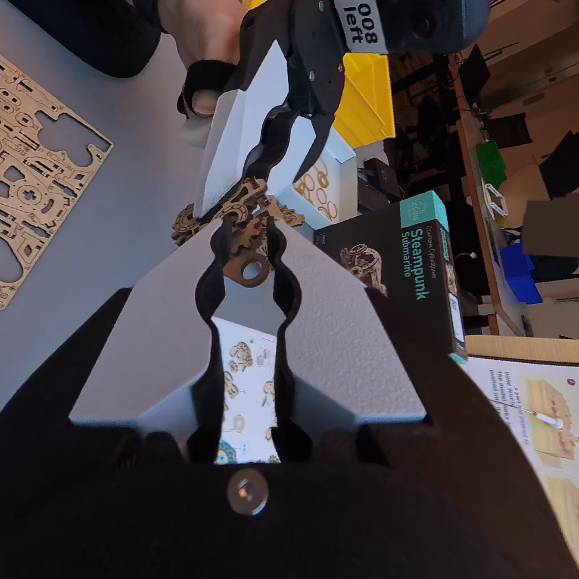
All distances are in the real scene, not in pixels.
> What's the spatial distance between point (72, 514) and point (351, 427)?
about 4.6 centimeters
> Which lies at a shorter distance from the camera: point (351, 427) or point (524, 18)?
point (351, 427)
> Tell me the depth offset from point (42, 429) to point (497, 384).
about 35.4 centimeters
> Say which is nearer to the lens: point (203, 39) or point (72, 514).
point (72, 514)
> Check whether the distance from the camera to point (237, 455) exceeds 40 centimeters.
no
